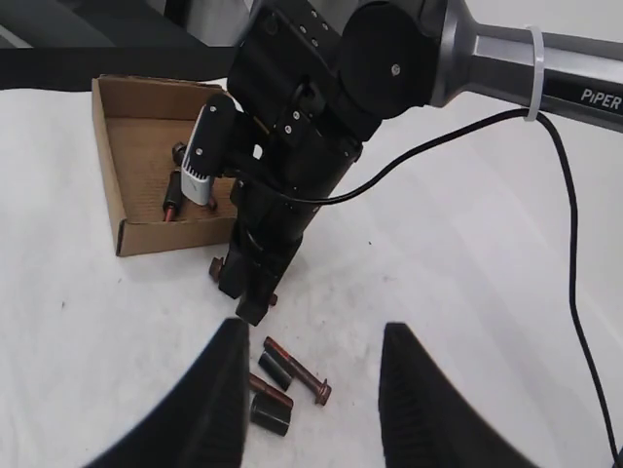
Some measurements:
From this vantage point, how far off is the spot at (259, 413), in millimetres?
That's 332 mm.
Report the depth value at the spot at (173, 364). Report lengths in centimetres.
34.2 cm from the camera.
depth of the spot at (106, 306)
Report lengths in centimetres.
Depth: 34.8 cm.
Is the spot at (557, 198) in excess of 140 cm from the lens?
no
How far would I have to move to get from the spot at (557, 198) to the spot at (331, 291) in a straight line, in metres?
0.350 m
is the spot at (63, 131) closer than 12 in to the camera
no
